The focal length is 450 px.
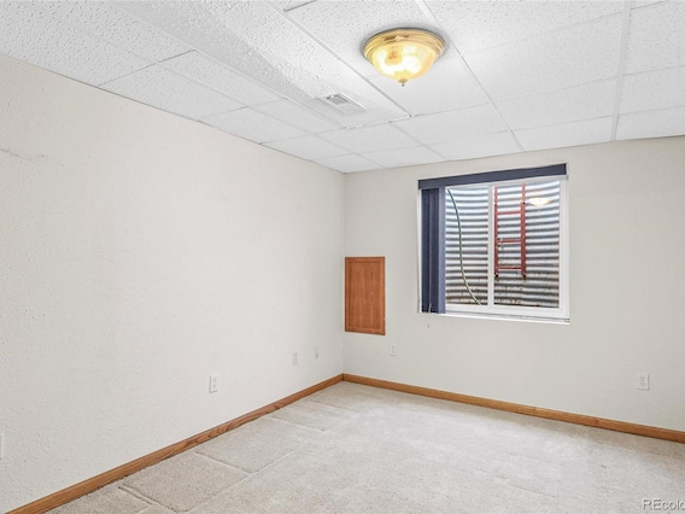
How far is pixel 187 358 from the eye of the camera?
3.21 metres

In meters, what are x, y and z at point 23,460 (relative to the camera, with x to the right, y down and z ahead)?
(-1.64, 1.05, 2.28)

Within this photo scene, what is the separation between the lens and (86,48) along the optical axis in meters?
2.14

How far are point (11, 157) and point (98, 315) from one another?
0.97 meters

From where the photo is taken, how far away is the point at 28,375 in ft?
7.58

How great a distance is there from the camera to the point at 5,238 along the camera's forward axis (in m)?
2.23

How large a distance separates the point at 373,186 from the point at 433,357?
1916 mm

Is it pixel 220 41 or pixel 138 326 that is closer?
pixel 220 41

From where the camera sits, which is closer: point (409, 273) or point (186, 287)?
point (186, 287)

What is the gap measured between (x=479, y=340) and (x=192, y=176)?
9.69ft

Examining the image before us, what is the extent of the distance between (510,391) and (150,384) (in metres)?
3.06

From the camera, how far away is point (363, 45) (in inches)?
81.8

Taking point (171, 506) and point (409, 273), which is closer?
point (171, 506)

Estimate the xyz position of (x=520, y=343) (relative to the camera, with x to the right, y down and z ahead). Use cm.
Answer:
(161, 78, 409)

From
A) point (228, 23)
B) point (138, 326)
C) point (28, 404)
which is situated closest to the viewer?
point (228, 23)

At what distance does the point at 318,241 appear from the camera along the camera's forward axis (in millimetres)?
4688

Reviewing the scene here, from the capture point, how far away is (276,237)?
13.5 feet

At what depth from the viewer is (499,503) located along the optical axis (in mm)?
2523

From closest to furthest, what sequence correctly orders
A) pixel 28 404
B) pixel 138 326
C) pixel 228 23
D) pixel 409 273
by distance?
pixel 228 23 → pixel 28 404 → pixel 138 326 → pixel 409 273

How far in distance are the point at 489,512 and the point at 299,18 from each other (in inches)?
103

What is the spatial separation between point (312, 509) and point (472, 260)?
320 cm

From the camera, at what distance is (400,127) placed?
3.35 m

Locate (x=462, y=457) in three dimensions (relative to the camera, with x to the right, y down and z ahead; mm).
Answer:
(826, 1383, 3100)
